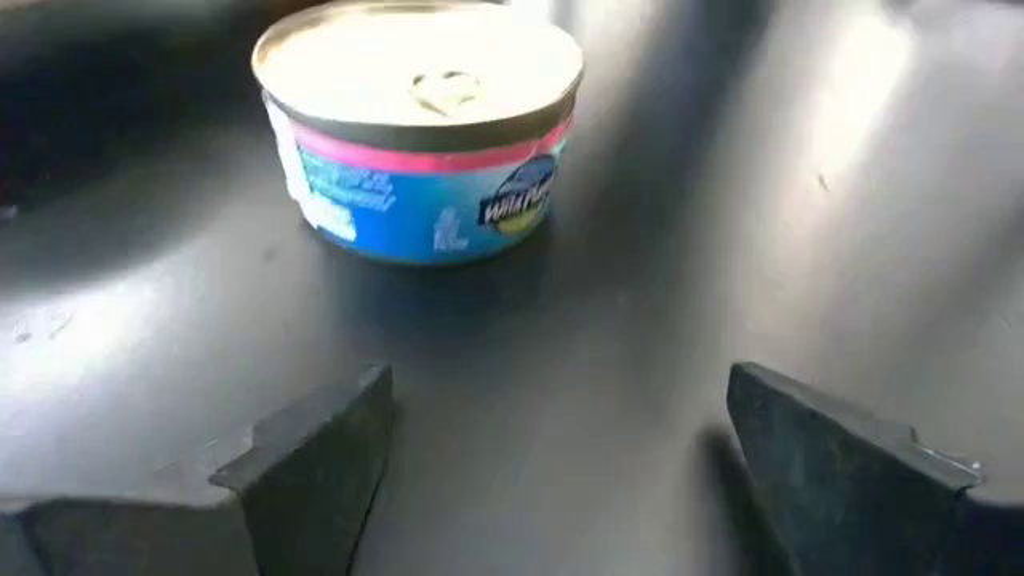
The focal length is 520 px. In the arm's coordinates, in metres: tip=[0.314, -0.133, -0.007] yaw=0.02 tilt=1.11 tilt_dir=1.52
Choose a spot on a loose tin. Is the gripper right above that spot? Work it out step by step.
Loose tin: at (420, 130)
Where the gripper would land: (555, 409)
Gap right in the picture ≈ -0.036 m
Gap up in the picture ≈ 0.038 m
Picture right, in the arm's axes = (cos(yaw), sin(yaw)) = (cos(0.02), sin(0.02)) = (1.000, 0.020)
Picture up, in the arm's axes = (-sin(yaw), cos(yaw)) = (-0.020, 1.000)
Move = gap right × picture right + gap up × picture up = -0.036 × (1.000, 0.020) + 0.038 × (-0.020, 1.000) = (-0.037, 0.037) m
Goal = tip + move = (0.314, -0.133) + (-0.037, 0.037) = (0.277, -0.096) m
Length of the move = √((-0.037)² + 0.037²) = 0.052 m
Lined up (within 0.02 m)? 0.052 ≥ 0.02, so no
